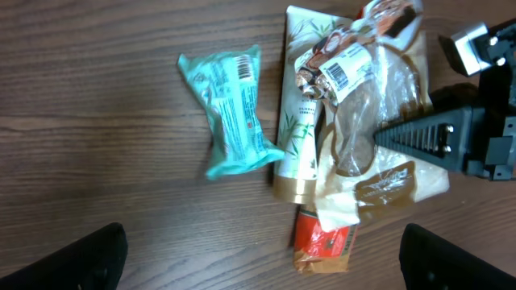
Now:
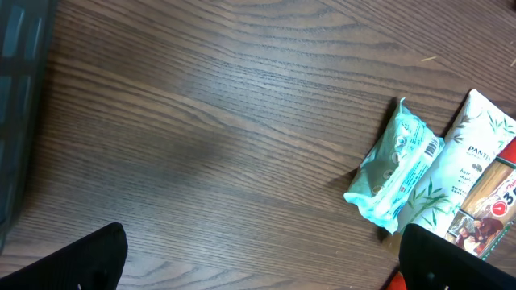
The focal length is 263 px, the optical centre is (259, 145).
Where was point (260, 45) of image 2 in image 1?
[18, 37]
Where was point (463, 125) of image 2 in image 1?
[290, 45]
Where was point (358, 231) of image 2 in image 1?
[235, 187]
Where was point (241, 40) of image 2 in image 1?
out of view
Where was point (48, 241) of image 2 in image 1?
out of view
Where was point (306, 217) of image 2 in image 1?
[168, 192]
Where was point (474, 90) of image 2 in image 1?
[291, 6]
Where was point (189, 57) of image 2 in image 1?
out of view
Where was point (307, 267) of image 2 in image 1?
[196, 240]
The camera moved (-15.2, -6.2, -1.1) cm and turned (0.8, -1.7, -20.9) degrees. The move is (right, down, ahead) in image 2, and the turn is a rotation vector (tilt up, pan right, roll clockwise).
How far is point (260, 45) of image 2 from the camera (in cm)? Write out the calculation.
Same point in image 1: (18, 37)
Lens distortion: small
Corrected for the turn = (18, 37) rotated by (-0.8, 1.7, 20.9) degrees = (85, -31)
Parallax in x = 85 - 260 = -175 px
Pixels from centre = 85 - 259 = -174 px
Depth = (focal length * move right - pixels from centre * move ahead) / parallax = (263 * (-15.2) - (-174) * (-1.1)) / (-175) = (-3997.6 - 191.4) / (-175) = -4189 / (-175) = 23.9 cm
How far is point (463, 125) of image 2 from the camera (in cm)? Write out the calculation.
Same point in image 1: (290, 45)
Lens distortion: small
Corrected for the turn = (290, 45) rotated by (-0.8, 1.7, 20.9) degrees = (331, 68)
Parallax in x = 331 - 463 = -132 px
Pixels from centre = 331 - 259 = 72 px
Depth = (focal length * move right - pixels from centre * move ahead) / parallax = (263 * (-15.2) - 72 * (-1.1)) / (-132) = (-3997.6 - (-79.2)) / (-132) = -3918.4 / (-132) = 29.7 cm
